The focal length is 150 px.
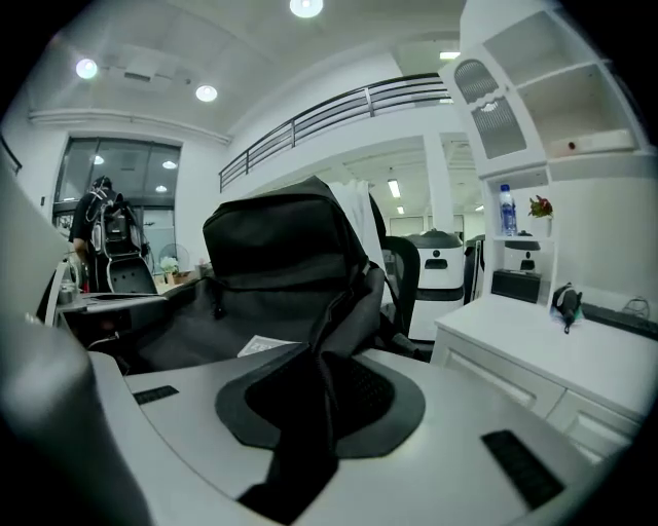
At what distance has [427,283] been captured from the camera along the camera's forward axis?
1.077 meters

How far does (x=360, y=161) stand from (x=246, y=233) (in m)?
3.224

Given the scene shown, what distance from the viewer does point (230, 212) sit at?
0.173 meters

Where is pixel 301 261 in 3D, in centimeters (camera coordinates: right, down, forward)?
(-2.7, -0.6, 17.3)

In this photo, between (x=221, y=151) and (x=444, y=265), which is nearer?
(x=444, y=265)

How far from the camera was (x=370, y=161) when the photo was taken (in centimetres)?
261.1

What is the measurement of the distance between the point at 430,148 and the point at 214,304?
2495 mm

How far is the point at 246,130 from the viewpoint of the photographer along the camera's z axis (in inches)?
117.49

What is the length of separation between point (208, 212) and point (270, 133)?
2476 mm

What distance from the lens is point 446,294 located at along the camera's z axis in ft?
3.326

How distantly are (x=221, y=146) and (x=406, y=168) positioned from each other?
493.5 centimetres

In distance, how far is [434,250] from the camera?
1.031 m

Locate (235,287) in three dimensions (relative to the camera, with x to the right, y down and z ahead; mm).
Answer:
(-115, 26, 182)

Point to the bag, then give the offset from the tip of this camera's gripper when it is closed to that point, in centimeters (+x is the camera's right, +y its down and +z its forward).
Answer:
(279, 252), offset (-4.7, -7.0, 6.7)

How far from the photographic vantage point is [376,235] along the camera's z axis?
32.1 centimetres

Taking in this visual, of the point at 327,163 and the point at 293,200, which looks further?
the point at 327,163

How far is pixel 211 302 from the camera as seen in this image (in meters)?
0.173

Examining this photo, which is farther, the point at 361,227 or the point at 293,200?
the point at 361,227
